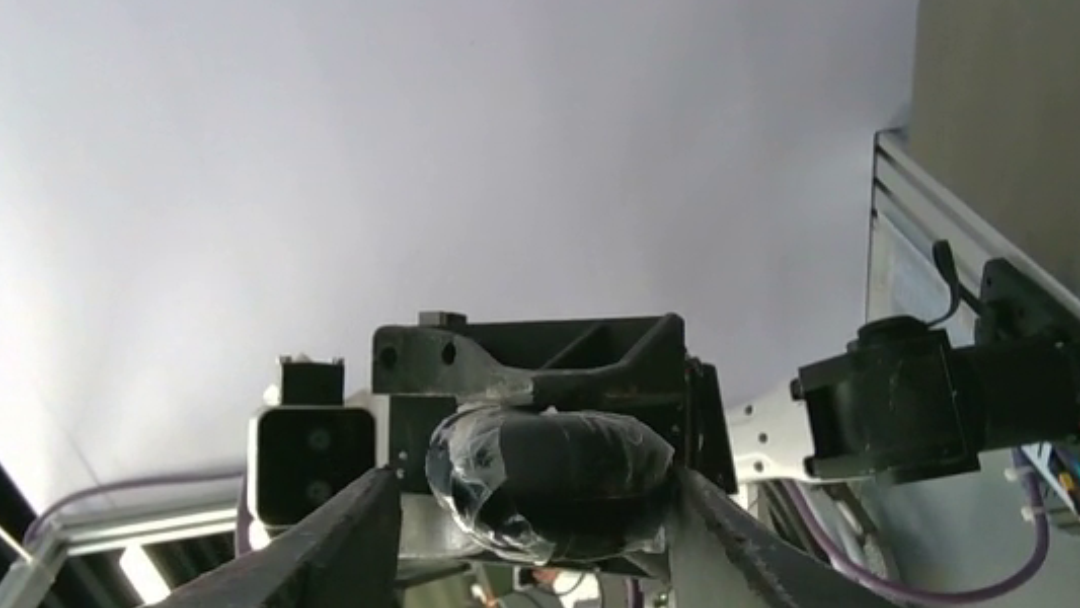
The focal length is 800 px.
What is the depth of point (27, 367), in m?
0.762
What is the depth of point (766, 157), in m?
0.686
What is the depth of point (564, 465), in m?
0.127
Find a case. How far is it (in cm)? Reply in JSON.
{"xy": [552, 481], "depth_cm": 12.6}
